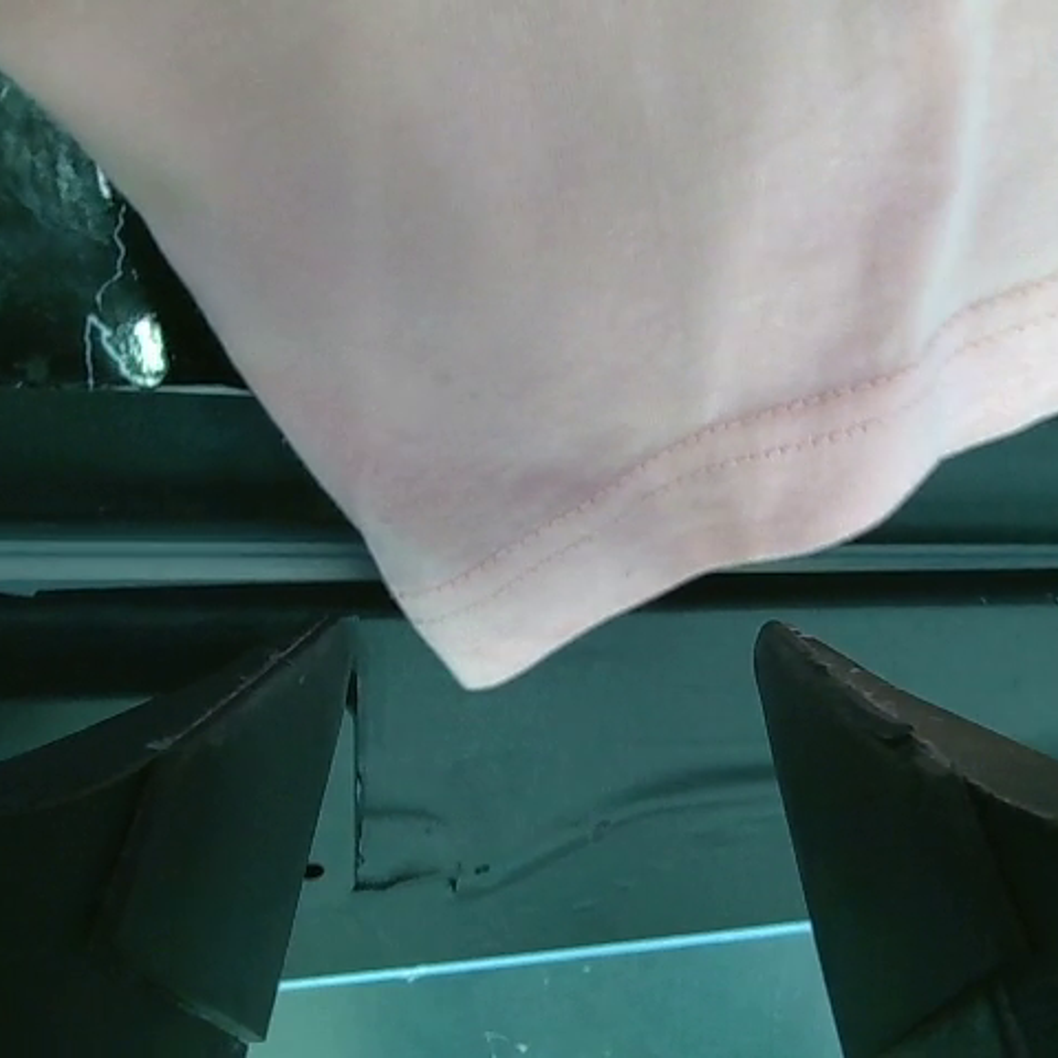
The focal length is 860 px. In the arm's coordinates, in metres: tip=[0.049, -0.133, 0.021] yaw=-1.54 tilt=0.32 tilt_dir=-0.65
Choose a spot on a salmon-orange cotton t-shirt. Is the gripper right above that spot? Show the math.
Salmon-orange cotton t-shirt: pixel (618, 298)
Going straight down, the gripper lands at: (541, 616)
Offset right in the picture ~ 0.013 m
Offset up in the picture ~ 0.057 m
Picture right, in the arm's axes = (cos(yaw), sin(yaw)) = (cos(-1.54), sin(-1.54)) = (0.031, -1.000)
Picture up, in the arm's axes = (-sin(yaw), cos(yaw)) = (1.000, 0.031)
Move = offset right * picture right + offset up * picture up = 0.013 * (0.031, -1.000) + 0.057 * (1.000, 0.031) = (0.057, -0.011) m
Goal = tip + move = (0.049, -0.133) + (0.057, -0.011) = (0.106, -0.144) m
Length of the move = sqrt(0.057**2 + (-0.011)**2) = 0.058 m
Lined up (within 0.02 m)? 0.058 >= 0.02, so no
